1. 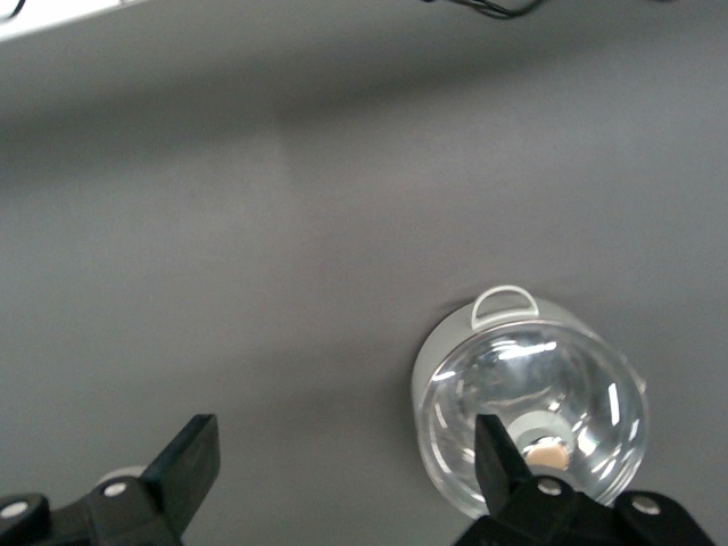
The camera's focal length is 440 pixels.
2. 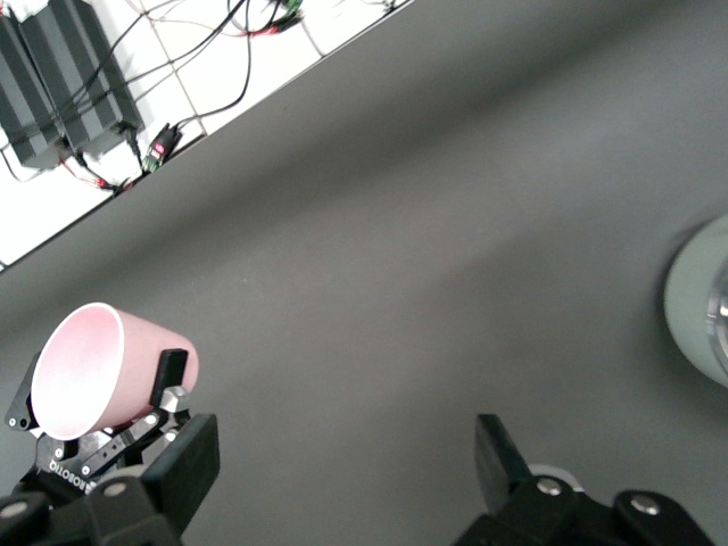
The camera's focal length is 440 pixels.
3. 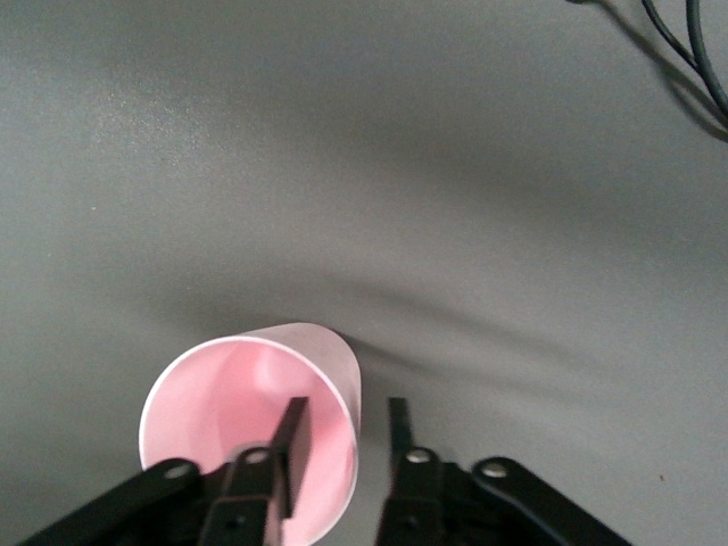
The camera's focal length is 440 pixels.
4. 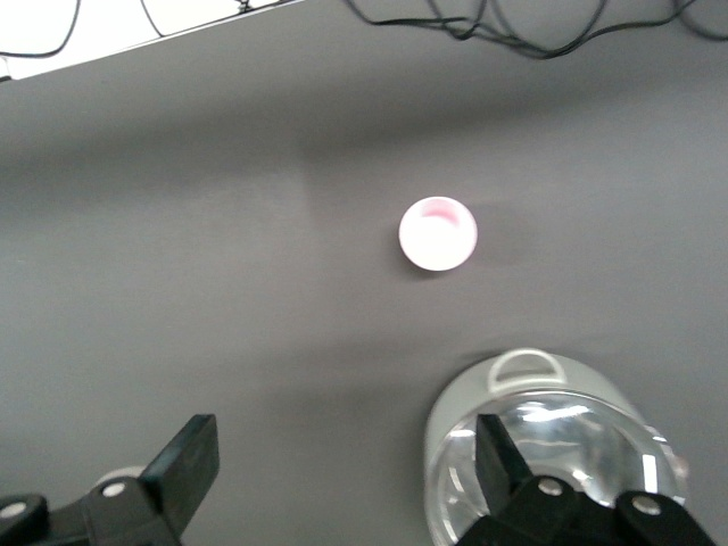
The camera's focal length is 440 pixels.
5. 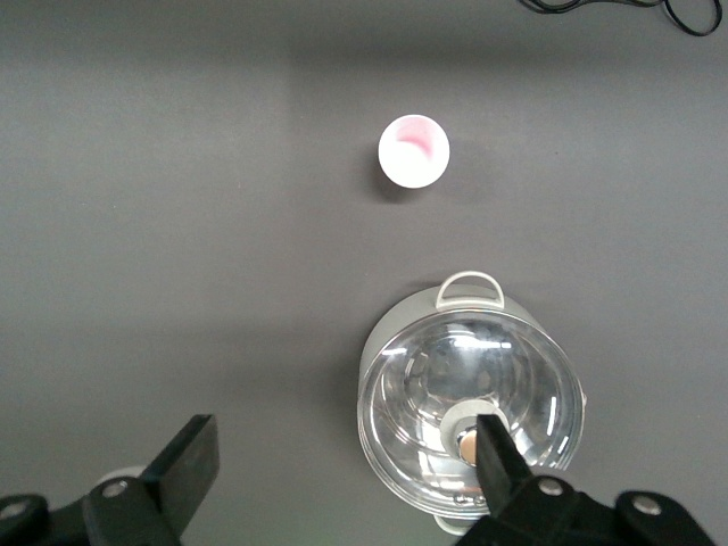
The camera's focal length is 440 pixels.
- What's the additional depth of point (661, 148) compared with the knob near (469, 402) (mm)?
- roughly 108 millimetres
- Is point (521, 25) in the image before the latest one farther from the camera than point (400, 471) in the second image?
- no
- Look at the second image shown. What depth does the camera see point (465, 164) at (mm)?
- roughly 646 millimetres
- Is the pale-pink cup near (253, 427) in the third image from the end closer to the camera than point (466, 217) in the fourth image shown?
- yes
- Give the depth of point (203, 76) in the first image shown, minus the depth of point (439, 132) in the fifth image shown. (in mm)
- 86 millimetres
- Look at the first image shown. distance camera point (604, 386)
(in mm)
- roughly 496 millimetres
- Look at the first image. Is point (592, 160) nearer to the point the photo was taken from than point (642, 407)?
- no
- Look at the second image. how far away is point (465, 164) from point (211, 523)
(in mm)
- roughly 787 millimetres
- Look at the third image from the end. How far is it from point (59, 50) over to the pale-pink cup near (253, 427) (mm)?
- roughly 222 millimetres
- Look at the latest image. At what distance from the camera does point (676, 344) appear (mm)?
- roughly 578 millimetres
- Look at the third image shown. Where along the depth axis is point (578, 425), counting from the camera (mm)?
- roughly 219 millimetres
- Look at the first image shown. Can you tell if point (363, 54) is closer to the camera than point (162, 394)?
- yes
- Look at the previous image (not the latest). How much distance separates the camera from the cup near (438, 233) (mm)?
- roughly 522 millimetres
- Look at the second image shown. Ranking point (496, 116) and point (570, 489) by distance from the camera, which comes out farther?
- point (496, 116)
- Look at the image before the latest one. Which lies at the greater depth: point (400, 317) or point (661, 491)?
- point (400, 317)
